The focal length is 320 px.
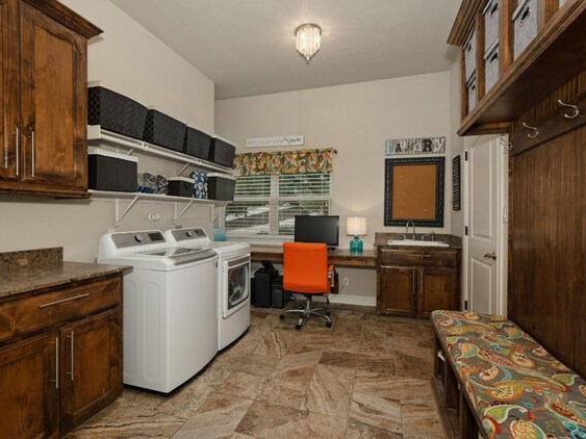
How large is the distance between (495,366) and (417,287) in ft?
7.44

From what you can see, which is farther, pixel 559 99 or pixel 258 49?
pixel 258 49

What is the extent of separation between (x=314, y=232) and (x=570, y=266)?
2910 millimetres

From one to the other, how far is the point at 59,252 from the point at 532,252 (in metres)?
3.01

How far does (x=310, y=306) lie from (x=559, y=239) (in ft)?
9.68

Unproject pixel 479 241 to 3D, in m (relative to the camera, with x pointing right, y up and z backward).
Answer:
(1.61, -0.19, -2.87)

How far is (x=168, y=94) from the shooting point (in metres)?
3.28

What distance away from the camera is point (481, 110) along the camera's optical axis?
1.83m

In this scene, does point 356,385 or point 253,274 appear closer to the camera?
point 356,385

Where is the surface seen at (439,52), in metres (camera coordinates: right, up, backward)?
(1.59, 1.81, -3.57)

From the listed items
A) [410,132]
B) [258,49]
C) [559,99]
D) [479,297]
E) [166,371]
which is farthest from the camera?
[410,132]

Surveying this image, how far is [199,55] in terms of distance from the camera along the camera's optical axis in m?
3.50

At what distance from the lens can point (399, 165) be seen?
4.23m

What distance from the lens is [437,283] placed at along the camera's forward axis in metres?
3.61

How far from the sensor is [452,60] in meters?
3.77

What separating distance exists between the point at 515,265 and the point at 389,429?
4.22 ft

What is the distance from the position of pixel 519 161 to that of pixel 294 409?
211 centimetres

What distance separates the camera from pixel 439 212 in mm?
4121

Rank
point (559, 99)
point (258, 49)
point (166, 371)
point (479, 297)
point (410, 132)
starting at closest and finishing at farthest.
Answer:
1. point (559, 99)
2. point (166, 371)
3. point (479, 297)
4. point (258, 49)
5. point (410, 132)

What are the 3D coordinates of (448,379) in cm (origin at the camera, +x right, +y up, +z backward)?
(91, -94, -194)

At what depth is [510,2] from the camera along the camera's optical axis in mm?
1424

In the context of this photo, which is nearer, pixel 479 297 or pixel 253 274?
pixel 479 297

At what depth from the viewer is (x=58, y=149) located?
6.10 ft
